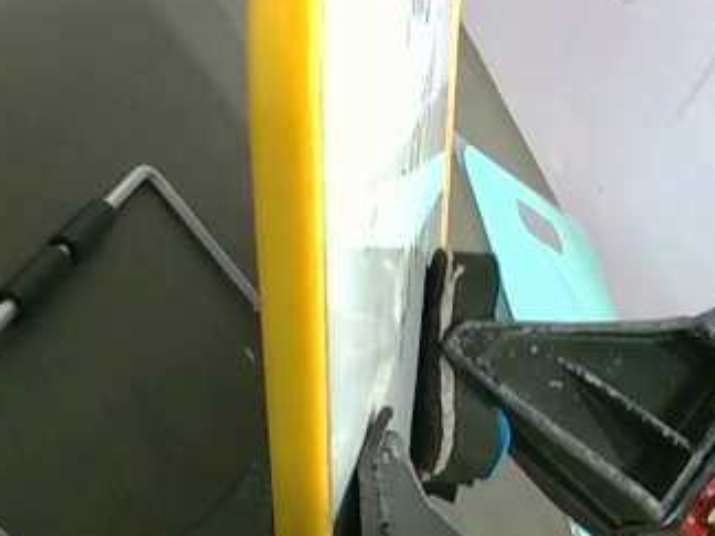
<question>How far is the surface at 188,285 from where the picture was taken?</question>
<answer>About 11.5 in</answer>
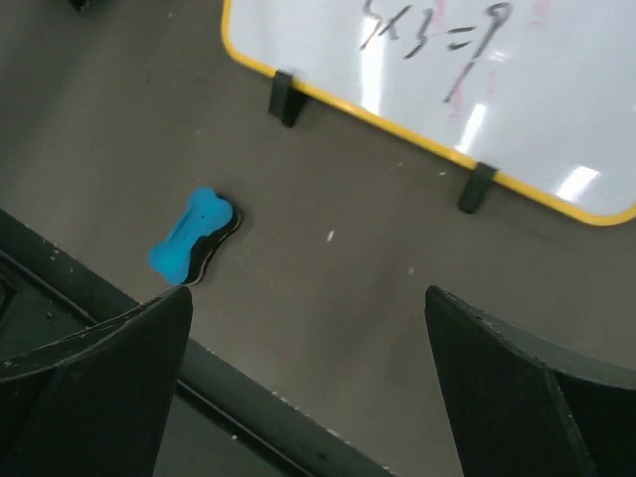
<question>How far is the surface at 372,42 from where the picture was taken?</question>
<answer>About 9.6 in</answer>
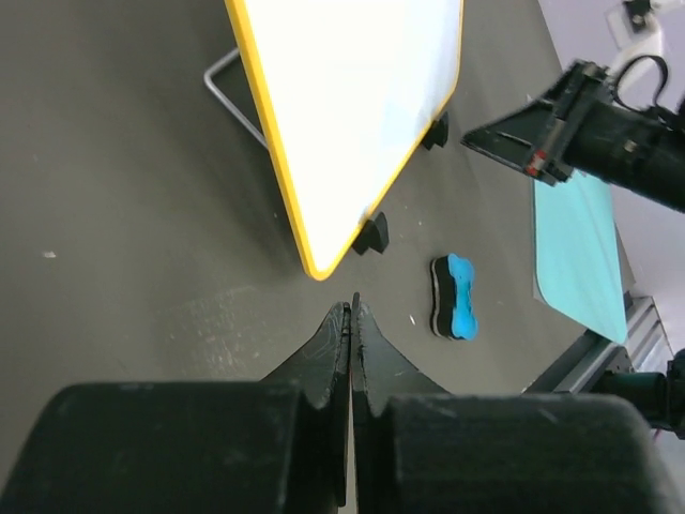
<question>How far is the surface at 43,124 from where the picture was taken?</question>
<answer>About 8.2 in</answer>
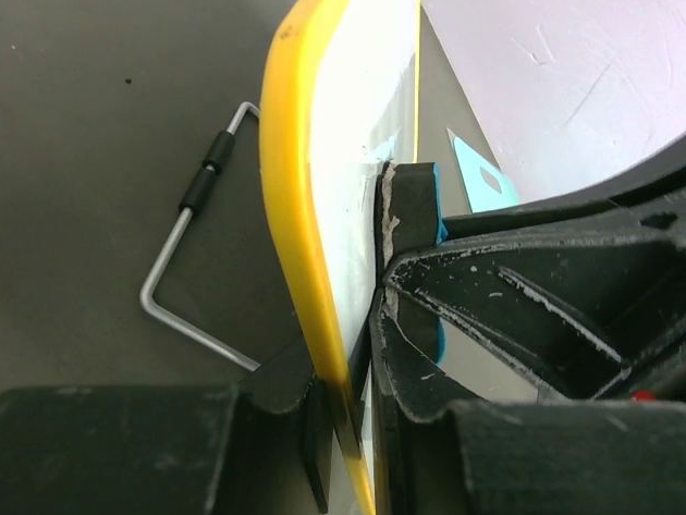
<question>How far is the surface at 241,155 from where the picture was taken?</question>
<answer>About 9.7 in</answer>
